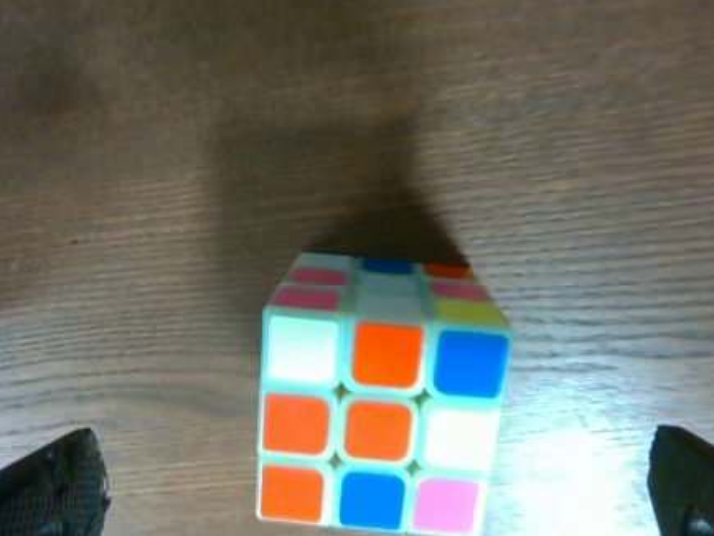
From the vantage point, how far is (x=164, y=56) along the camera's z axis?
161 millimetres

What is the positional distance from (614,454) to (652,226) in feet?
0.266

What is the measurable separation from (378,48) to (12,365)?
0.165m

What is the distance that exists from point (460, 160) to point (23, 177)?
13.9 cm

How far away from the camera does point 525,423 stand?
18.5 cm

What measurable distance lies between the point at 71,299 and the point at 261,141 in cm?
8.5

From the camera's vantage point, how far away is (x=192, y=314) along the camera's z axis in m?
0.181

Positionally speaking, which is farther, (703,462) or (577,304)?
(577,304)

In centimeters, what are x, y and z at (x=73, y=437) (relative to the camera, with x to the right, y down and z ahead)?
(-4.9, 2.9, 9.3)

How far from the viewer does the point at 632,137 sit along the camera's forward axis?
16.0 centimetres

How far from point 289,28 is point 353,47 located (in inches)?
0.77

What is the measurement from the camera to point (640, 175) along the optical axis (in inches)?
6.40

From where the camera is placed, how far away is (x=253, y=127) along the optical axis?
16.5cm

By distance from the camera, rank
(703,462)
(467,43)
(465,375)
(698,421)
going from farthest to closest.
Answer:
(698,421) → (467,43) → (465,375) → (703,462)

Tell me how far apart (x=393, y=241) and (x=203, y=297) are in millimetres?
66

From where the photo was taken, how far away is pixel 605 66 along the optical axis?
15.5cm

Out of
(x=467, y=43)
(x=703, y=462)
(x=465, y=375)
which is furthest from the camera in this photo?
(x=467, y=43)

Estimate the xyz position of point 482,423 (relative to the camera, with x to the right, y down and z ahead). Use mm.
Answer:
(29, 35, 122)

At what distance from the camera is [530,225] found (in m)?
0.168

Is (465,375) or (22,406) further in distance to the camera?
(22,406)

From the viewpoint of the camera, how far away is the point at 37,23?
0.160 meters

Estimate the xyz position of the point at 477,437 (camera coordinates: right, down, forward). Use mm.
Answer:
(28, 39, 123)

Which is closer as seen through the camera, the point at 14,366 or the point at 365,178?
the point at 365,178
